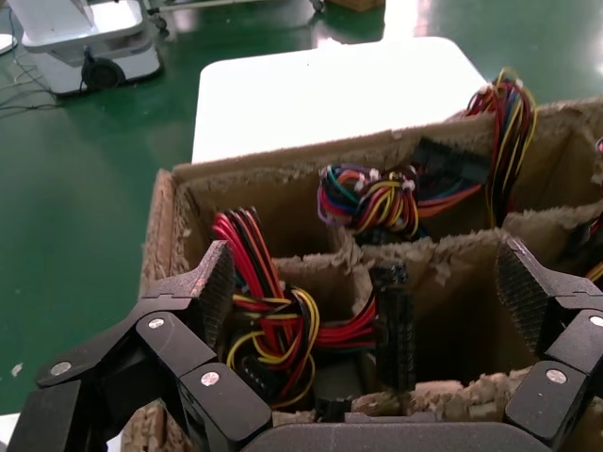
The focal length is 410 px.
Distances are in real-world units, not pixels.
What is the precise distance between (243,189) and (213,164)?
0.082ft

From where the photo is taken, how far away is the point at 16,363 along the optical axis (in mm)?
1278

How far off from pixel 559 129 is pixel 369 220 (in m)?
0.163

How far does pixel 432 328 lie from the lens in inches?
11.17

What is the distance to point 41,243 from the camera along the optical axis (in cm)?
158.8

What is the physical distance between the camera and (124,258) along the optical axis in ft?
4.910

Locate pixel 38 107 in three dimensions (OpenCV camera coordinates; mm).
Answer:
(-1336, -603, 2208)

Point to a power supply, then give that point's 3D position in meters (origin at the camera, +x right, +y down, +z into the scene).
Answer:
(288, 324), at (-0.006, 0.051, 0.212)

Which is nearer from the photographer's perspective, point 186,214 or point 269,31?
point 186,214

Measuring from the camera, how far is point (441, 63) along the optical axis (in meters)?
0.808

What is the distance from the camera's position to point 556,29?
220.5 cm

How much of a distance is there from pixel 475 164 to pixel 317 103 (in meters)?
0.544

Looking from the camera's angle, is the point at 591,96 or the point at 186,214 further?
the point at 591,96

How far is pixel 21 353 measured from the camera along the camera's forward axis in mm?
1302

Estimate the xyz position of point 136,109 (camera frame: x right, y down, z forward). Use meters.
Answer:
(-0.813, -0.576, 2.111)

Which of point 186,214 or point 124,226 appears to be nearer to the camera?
point 186,214

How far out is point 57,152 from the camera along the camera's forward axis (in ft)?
6.376

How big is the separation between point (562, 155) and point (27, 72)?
9.545 feet
